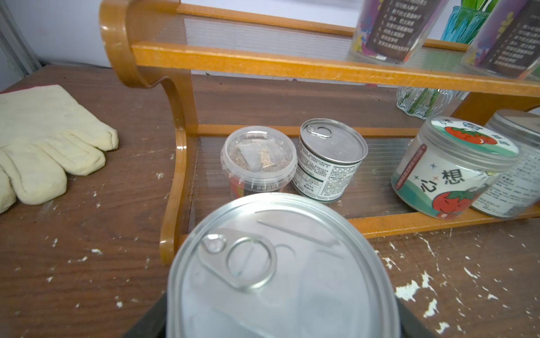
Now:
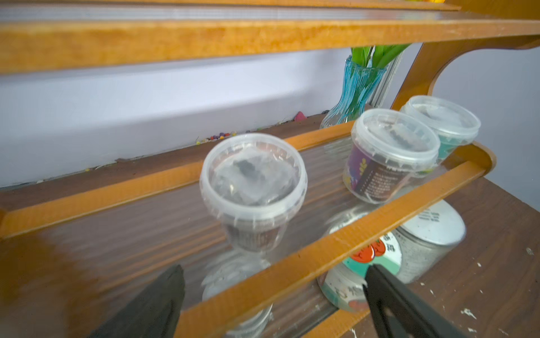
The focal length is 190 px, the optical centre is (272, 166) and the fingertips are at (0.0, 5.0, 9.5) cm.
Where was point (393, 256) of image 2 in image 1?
[508, 147]
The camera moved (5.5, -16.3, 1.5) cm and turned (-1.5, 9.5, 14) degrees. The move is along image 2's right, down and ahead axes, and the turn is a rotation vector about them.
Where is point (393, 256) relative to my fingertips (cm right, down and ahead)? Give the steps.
Match in image 1: (508, 147)
Lens distortion: small
Corrected for the turn = (508, 147) rotated by (1.5, -9.5, -14) degrees = (433, 101)
Parallax in y = 101 - 256 = -155 px
Pixels from centre = 101 - 166 = -65 px
Depth = (focal length × move down - pixels from centre × move ahead) / parallax = (190 × (-16.3) - (-65) × 1.5) / (-155) = (-3097 - (-97.5)) / (-155) = -2999.5 / (-155) = 19.4 cm
Right of the camera ≈ 12.4 cm
Down from the camera ≈ 8.6 cm
From the fingertips = (right, down, depth) - fingertips = (12.4, 8.6, 19.4) - (0.0, 5.0, 9.5) = (12.4, 3.6, 9.9) cm
Would closing now pinch that exact spot? no
